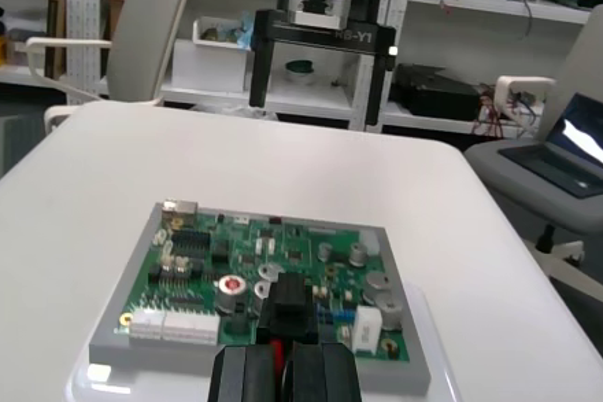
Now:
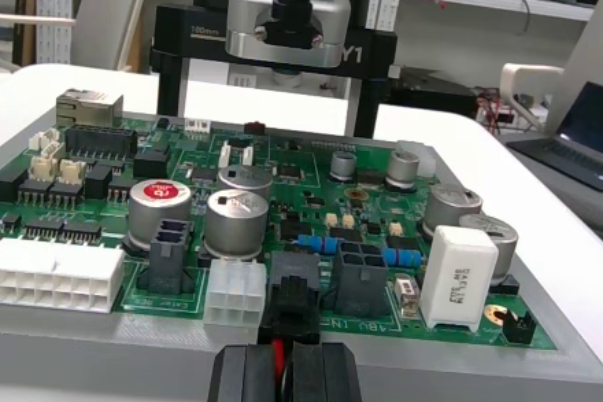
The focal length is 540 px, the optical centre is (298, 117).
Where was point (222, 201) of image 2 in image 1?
[261, 288]
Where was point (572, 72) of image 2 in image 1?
[563, 82]
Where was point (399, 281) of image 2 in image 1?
[342, 328]
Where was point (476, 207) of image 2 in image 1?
[388, 287]
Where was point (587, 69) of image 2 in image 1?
[576, 80]
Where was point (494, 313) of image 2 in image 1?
[386, 344]
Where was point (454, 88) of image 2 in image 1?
[458, 86]
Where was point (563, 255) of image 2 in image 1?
[501, 275]
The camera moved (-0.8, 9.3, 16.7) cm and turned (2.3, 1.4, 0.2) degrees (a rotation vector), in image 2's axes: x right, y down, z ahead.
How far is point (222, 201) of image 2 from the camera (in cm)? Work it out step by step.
In image 1: (261, 288)
Lens distortion: small
Corrected for the turn = (261, 288) rotated by (-2.3, -1.4, -0.2) degrees = (248, 313)
Disparity in y = 313 - 201 = 112 px
Pixels from centre = 313 - 117 = 196 px
Depth = (focal length × move down - pixels from centre × move ahead) / disparity = (540 × 9.3 - 196 × 16.7) / 112 = (5022 - 3273.2) / 112 = 1748.8 / 112 = 15.6 cm
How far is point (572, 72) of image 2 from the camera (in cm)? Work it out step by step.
In image 1: (563, 82)
Lens distortion: small
Corrected for the turn = (563, 82) rotated by (-2.3, -1.4, -0.2) degrees = (546, 103)
Disparity in y = 103 - 72 = 31 px
Pixels from centre = 103 - 117 = -14 px
Depth = (focal length × move down - pixels from centre × move ahead) / disparity = (540 × 9.3 - (-14) × 16.7) / 31 = (5022 - (-233.8)) / 31 = 5255.8 / 31 = 169.5 cm
